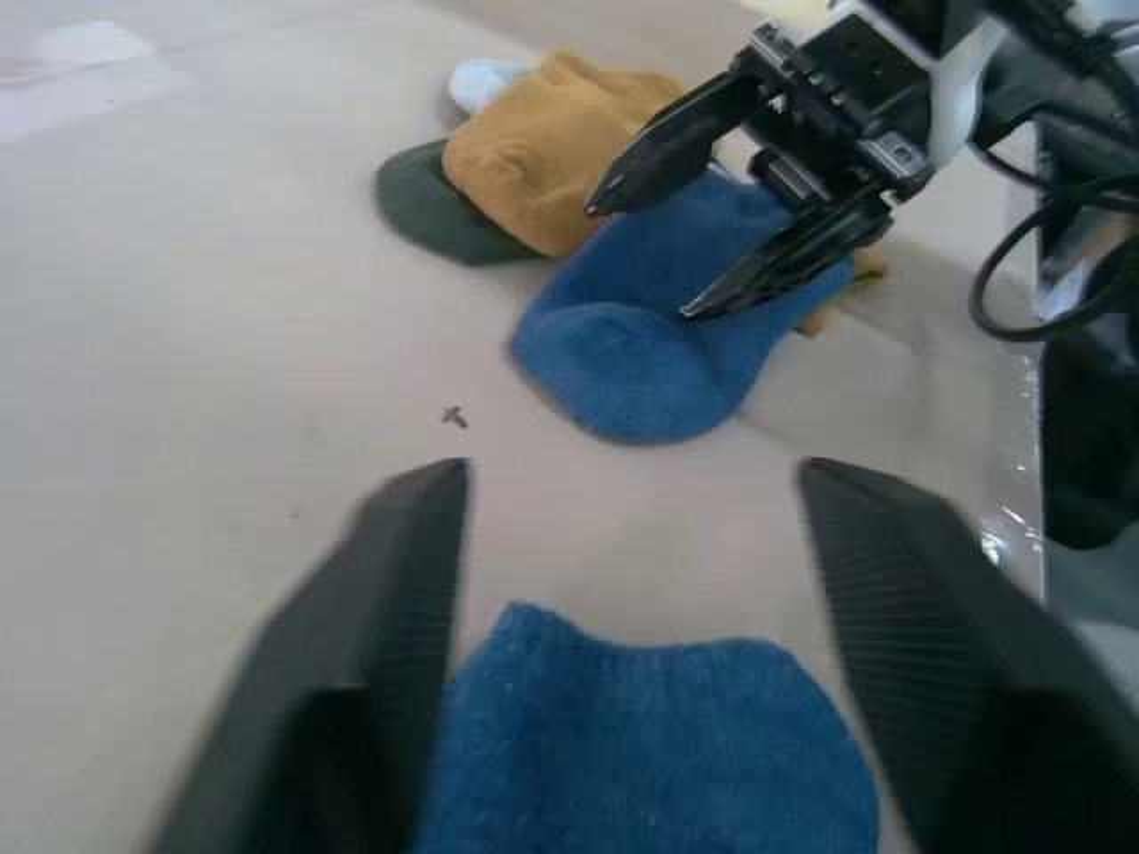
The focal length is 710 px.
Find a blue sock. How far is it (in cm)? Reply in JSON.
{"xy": [643, 374], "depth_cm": 21.3}
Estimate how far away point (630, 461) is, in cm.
20.1
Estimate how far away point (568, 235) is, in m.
0.247
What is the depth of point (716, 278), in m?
0.235
